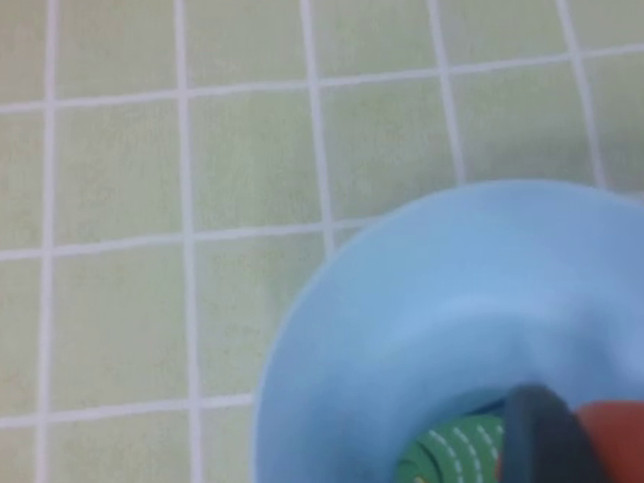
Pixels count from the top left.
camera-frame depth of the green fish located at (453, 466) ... 210 millimeters
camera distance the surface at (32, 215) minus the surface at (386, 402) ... 34 millimeters
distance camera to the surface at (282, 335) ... 191 millimeters
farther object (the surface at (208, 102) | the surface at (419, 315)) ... the surface at (208, 102)
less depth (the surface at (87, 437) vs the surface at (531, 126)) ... the surface at (87, 437)
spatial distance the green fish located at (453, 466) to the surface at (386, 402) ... 23 millimeters
